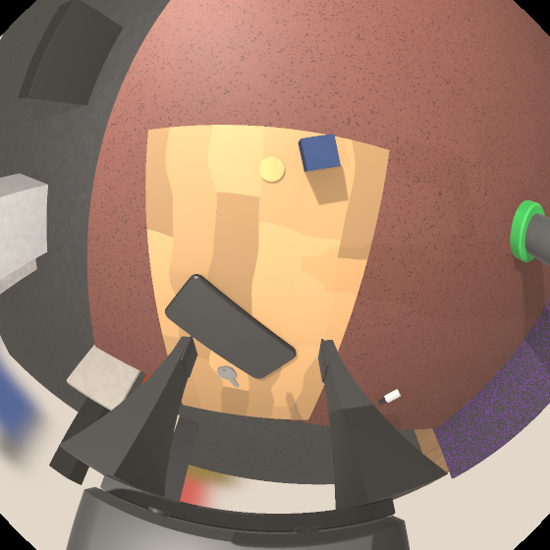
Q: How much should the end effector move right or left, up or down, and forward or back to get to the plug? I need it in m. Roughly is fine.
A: 0.20 right, 0.24 down, 0.10 forward
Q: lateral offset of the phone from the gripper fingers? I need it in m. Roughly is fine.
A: 0.04 left
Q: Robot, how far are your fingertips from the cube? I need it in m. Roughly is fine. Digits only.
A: 0.14
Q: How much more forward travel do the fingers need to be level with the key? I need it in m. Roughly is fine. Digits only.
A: 0.11
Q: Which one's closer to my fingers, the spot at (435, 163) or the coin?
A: coin
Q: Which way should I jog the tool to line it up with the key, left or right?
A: left
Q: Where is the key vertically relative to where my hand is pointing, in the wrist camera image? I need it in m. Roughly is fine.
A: 0.17 down
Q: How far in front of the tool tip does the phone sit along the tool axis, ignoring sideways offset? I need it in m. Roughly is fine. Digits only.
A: 0.11
